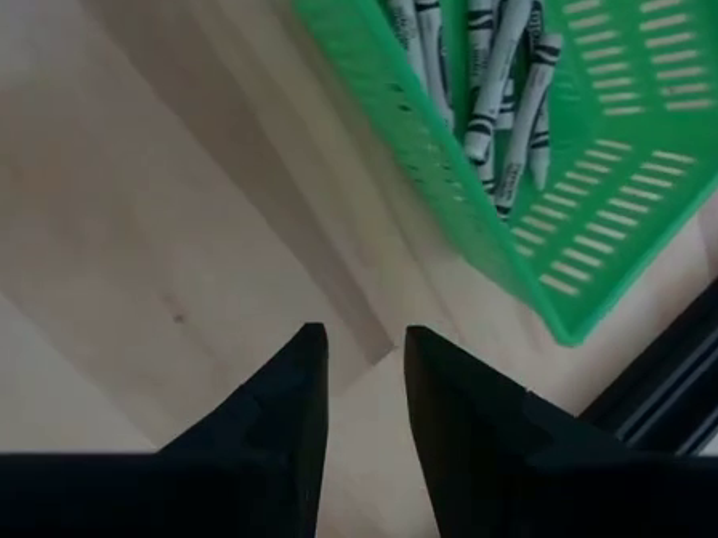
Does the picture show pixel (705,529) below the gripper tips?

yes

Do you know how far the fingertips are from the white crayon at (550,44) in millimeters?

143 millimetres

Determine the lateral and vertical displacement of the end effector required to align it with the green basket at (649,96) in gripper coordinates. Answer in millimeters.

118 millimetres to the right, then 42 millimetres up

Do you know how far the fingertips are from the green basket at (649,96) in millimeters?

172 millimetres

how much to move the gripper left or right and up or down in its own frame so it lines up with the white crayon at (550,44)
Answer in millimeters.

72 millimetres to the right, then 61 millimetres up

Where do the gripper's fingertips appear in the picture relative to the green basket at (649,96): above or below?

below

